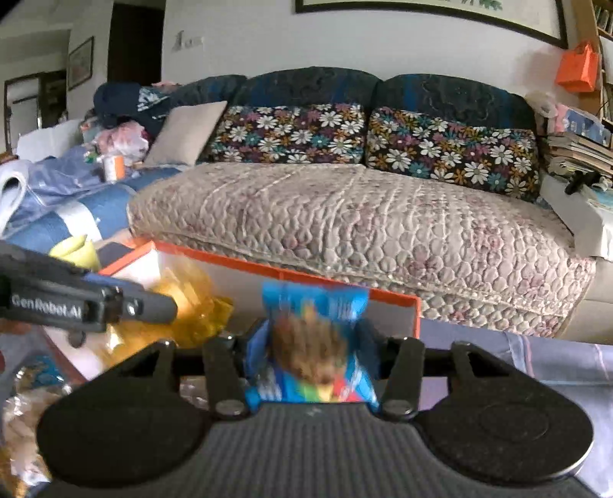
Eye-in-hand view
Find the blue cookie pack. Give the pixel, then the depth in cm. If something is missing from the image, reply "skip".
<312, 340>, 12.5 centimetres
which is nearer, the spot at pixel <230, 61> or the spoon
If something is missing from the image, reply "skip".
skip
Can you tell if the spot at pixel <282, 51> is more than 300 centimetres away from the camera?
No
Along the viewing direction, how far away is the spot at pixel <302, 190>? Give it in cm.
80.4 centimetres
